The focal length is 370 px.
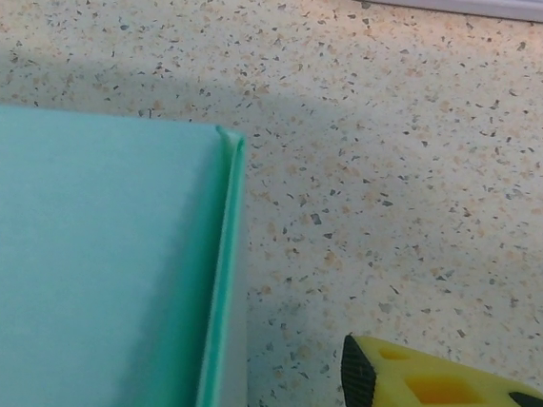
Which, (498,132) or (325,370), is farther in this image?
(498,132)

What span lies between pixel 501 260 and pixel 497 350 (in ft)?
0.107

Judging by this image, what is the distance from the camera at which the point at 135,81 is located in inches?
6.27

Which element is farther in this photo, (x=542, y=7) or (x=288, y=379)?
(x=542, y=7)

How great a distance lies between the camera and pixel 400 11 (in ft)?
0.567

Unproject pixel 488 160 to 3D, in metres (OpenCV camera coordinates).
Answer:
(0.087, -0.017, 0.150)

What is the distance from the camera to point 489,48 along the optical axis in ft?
0.550

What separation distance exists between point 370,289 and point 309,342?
2.9 cm

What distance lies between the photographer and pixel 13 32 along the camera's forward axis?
0.166m

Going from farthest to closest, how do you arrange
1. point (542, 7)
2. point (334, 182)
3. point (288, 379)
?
point (542, 7) → point (334, 182) → point (288, 379)

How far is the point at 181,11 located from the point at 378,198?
12.2 centimetres

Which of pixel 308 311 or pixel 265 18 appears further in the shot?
pixel 265 18

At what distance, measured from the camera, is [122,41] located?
0.166 metres

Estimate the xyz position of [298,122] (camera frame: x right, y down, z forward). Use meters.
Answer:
(0.011, -0.033, 0.154)

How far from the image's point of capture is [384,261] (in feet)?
0.447

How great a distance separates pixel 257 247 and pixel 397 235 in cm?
5.3

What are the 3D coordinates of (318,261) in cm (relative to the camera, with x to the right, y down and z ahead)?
(1.7, 2.1, 13.6)

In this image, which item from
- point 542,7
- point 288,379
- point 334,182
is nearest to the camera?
point 288,379

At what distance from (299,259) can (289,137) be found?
50 mm

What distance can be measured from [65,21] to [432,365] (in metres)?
0.195

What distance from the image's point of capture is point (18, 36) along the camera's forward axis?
0.166m

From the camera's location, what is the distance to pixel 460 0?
169mm

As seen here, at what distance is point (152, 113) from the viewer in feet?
0.506
